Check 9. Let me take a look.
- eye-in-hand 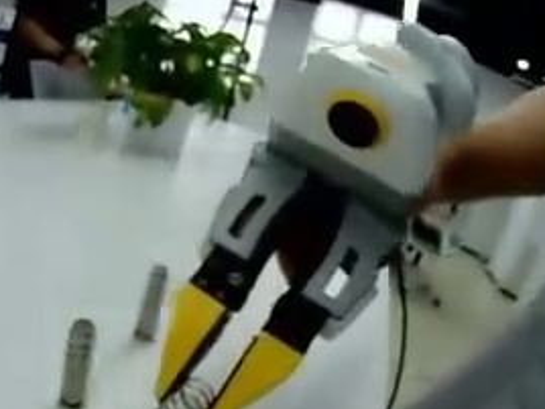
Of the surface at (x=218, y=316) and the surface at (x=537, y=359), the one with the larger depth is the surface at (x=537, y=359).
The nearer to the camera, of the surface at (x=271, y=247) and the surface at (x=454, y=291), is the surface at (x=271, y=247).
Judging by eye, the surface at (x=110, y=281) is 353 mm from the camera.
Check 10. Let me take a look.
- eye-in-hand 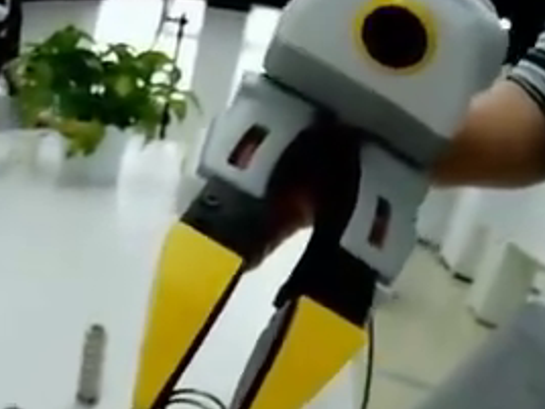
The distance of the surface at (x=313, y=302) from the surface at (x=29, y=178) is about 840 mm.
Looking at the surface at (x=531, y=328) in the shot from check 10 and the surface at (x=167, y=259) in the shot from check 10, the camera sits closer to the surface at (x=167, y=259) in the shot from check 10.
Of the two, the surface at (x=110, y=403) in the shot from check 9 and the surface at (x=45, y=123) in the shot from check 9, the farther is the surface at (x=45, y=123) in the shot from check 9.
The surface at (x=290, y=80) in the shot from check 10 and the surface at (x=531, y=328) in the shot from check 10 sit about 211 mm from each other.
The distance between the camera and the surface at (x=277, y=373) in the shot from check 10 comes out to 98 mm.
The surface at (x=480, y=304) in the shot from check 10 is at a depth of 3436 mm.
